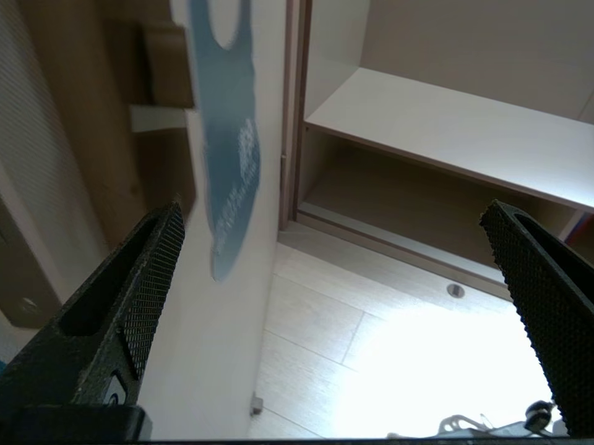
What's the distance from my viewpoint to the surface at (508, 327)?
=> 4.0 feet
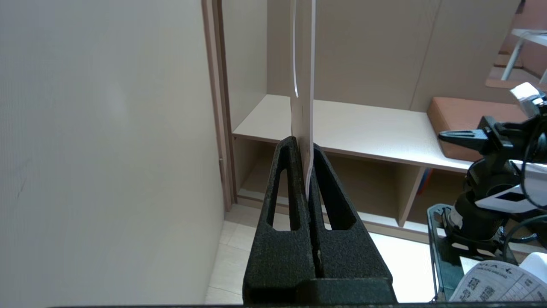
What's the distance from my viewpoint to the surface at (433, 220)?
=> 2.1 feet
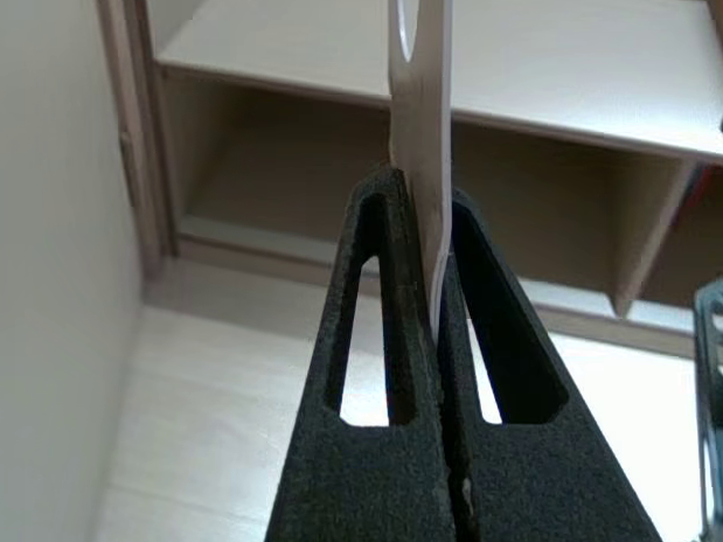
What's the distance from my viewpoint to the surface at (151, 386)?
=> 3.9 feet
